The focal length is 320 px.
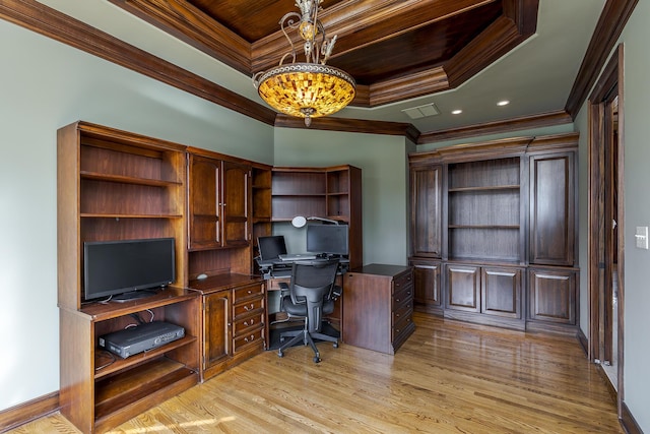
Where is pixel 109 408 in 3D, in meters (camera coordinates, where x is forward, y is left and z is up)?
(2.11, 1.45, -1.28)

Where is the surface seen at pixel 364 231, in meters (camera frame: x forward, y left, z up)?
(4.43, -0.55, -0.20)

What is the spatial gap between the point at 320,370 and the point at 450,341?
1.57m

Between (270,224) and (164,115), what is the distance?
1.71 m

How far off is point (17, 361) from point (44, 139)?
1474 millimetres

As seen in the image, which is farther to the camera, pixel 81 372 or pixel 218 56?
pixel 218 56

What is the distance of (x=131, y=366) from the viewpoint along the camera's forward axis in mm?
2389

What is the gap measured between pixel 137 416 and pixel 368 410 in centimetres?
160

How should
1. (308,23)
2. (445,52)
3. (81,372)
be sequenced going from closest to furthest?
(308,23), (81,372), (445,52)

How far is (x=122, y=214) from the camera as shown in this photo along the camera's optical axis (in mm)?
2340

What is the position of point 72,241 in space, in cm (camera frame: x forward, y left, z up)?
(209, 167, -16)

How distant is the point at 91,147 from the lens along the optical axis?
238 cm

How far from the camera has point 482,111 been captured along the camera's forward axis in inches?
154

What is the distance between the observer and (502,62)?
2.71 m

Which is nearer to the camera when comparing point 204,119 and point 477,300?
point 204,119

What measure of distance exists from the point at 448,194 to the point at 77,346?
4.18 m

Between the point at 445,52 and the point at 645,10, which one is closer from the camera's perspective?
the point at 645,10

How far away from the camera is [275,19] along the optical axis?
248 cm

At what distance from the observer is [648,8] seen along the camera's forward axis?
1.62 m

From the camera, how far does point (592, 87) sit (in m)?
2.81

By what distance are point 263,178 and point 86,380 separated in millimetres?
2435

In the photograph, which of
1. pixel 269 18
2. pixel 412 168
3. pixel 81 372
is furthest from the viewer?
pixel 412 168

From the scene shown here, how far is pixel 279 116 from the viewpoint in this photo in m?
4.12
